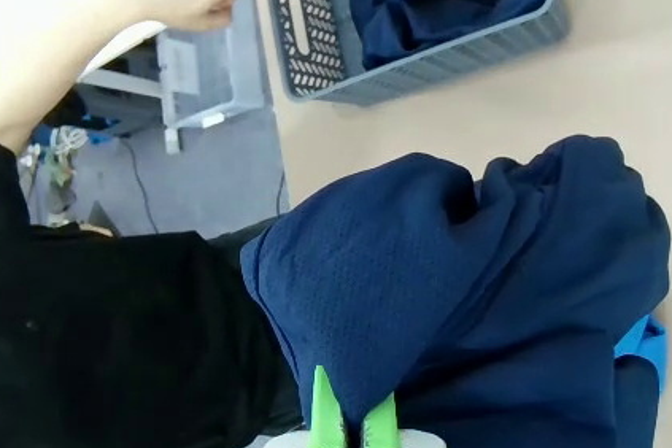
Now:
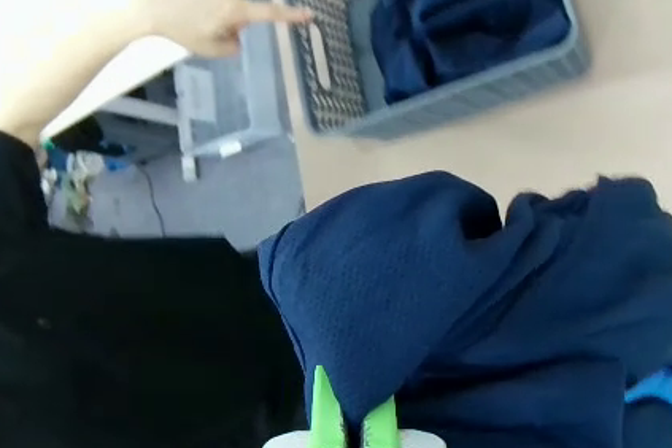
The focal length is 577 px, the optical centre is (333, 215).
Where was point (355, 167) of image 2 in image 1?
[334, 135]
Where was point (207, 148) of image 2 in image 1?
[190, 120]
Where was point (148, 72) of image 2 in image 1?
[129, 43]
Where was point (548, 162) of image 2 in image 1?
[525, 127]
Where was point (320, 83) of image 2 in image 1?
[298, 48]
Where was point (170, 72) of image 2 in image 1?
[152, 43]
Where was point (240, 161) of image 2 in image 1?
[223, 132]
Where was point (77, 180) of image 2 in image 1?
[60, 154]
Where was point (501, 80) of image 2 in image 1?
[477, 44]
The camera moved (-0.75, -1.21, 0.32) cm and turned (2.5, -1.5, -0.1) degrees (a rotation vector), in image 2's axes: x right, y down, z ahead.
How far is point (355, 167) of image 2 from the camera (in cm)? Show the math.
Same point in image 1: (334, 135)
Lens distortion: small
Corrected for the turn = (334, 135) rotated by (-2.5, 1.5, 0.1) degrees = (349, 161)
Parallax in x = 349 - 355 = -6 px, too small to triangulate
Depth ~ 73.4 cm
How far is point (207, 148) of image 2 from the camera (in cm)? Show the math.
Same point in image 1: (190, 120)
Lens distortion: small
Corrected for the turn = (190, 120) rotated by (-2.5, 1.5, 0.1) degrees = (207, 146)
Parallax in y = 146 - 148 = -2 px, too small to triangulate
Depth ~ 201.3 cm
